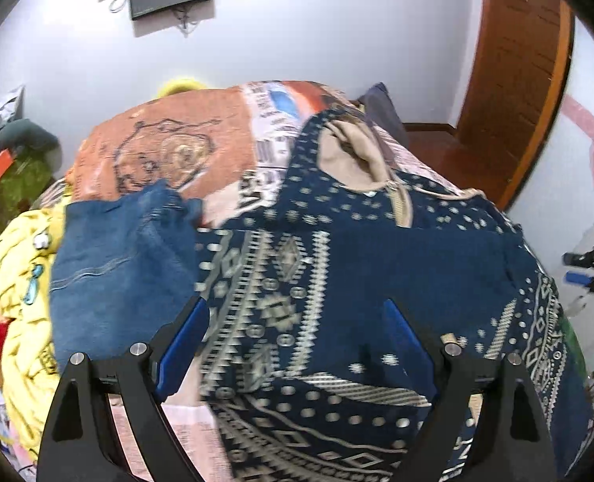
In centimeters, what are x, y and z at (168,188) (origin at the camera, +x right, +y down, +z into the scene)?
(-16.5, -6.7, 27.5)

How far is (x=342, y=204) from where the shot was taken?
0.297 m

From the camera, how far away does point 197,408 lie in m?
0.175

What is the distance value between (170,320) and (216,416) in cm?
9.2

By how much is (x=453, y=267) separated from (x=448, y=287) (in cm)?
3.2

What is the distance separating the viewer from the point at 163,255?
0.204 meters

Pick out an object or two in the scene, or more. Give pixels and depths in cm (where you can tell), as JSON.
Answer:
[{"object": "wooden door", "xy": [520, 79]}, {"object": "yellow printed cloth", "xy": [22, 276]}, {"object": "printed bedspread", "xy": [169, 137], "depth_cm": 42.7}, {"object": "navy patterned garment", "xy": [334, 295], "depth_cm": 23.0}]

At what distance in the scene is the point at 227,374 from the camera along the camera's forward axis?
17.2cm

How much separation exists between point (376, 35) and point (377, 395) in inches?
65.45

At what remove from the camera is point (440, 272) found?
24.3cm

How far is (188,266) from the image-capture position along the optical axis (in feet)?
0.662

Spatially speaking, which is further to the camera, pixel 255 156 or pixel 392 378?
pixel 255 156

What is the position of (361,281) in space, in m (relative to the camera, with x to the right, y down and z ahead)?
(0.064, 0.041, 0.233)

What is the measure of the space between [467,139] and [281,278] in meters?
2.194

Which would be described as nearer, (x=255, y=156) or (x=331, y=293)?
(x=331, y=293)

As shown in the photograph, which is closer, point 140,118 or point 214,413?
point 214,413

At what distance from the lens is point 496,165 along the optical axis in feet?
4.454

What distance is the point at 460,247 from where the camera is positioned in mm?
266
